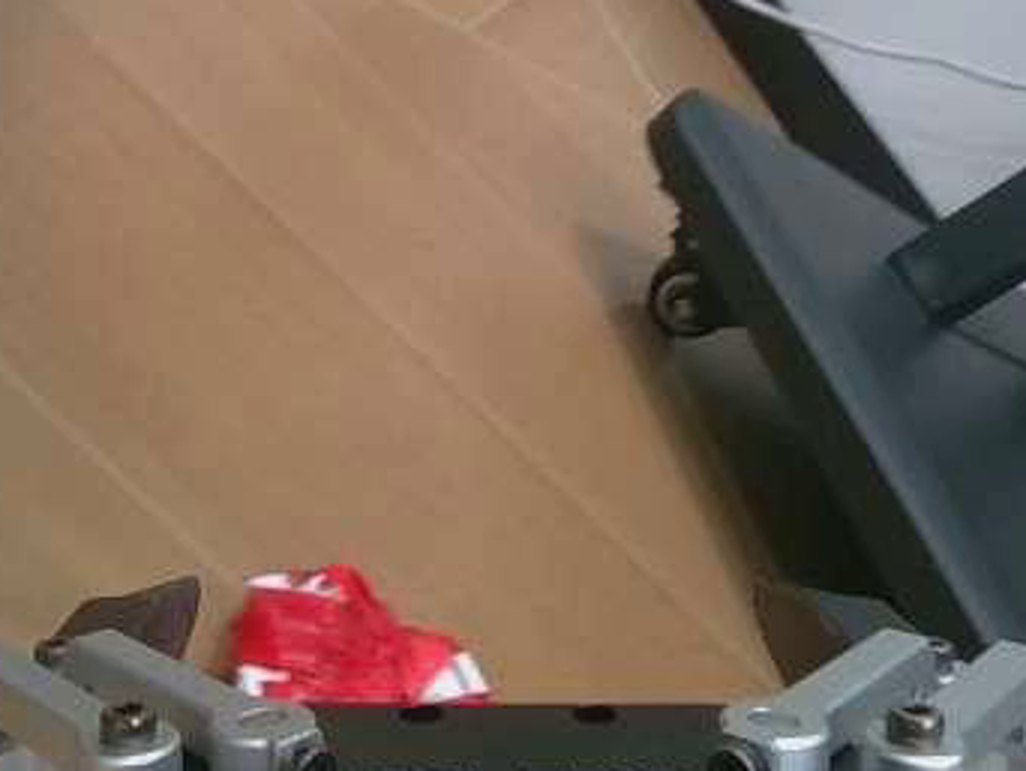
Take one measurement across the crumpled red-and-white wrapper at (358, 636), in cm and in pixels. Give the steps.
True size ~ 5.4 cm
Edges: (232, 636), (451, 636)
Size in pixels = 451 - 232 = 219 px
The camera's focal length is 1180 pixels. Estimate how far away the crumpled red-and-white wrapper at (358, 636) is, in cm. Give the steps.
Distance = focal length * true size / size in pixels = 1180 * 5.4 / 219 = 29.1 cm
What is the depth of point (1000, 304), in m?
0.661
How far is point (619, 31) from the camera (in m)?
0.856
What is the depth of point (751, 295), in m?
0.462
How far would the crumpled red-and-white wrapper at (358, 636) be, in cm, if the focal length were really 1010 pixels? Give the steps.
Distance = focal length * true size / size in pixels = 1010 * 5.4 / 219 = 24.9 cm
